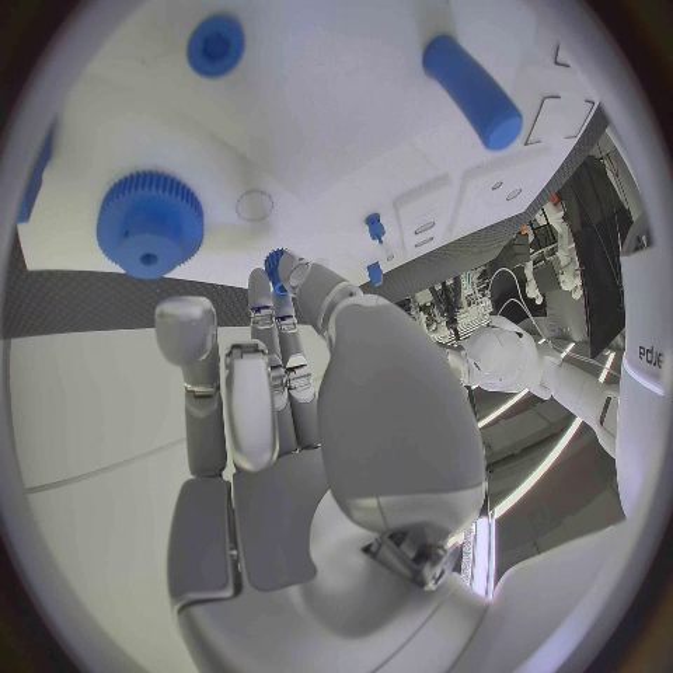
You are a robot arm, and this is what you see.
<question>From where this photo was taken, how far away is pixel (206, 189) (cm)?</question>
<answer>7.5</answer>
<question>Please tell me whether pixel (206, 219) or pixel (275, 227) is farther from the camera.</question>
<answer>pixel (275, 227)</answer>
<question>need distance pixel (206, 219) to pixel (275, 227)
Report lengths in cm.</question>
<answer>4.9</answer>
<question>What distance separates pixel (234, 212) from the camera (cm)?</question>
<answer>9.8</answer>
